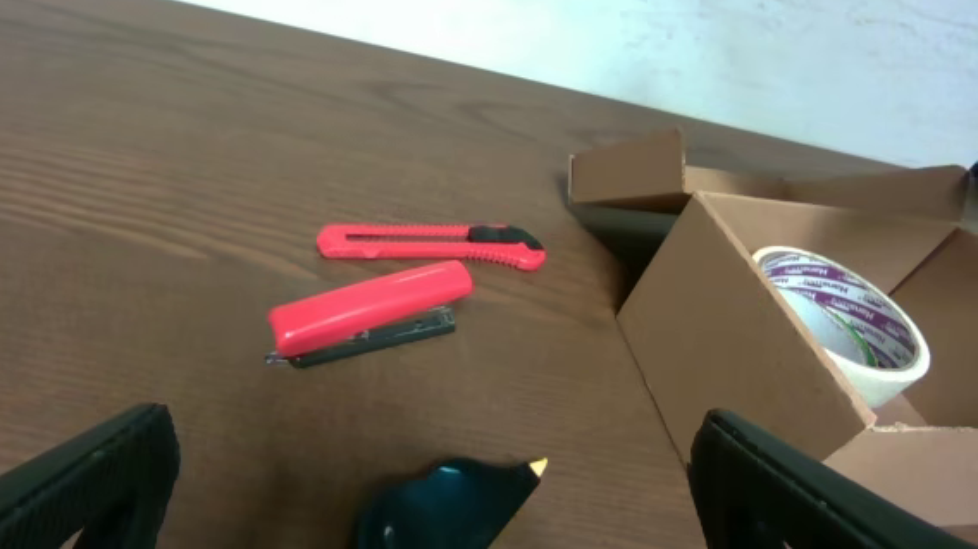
1. From the camera's view, a person staring at the red stapler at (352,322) hears 'look at the red cutter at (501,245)'. Which way do they turn, left or right?
Right
2. Project the centers of the red cutter and the red stapler onto the image's horizontal axis. Which end of the resulting interval, left or right, comes from the red cutter?
Right
3. The white roll should sit in the middle of the final image. Adding canvas is not allowed, only trimming: which side, left or right?
Left
4. Suppose another picture is butted against this photo's right edge. Is the white roll nearer that shared border than the opposite edge?
Yes
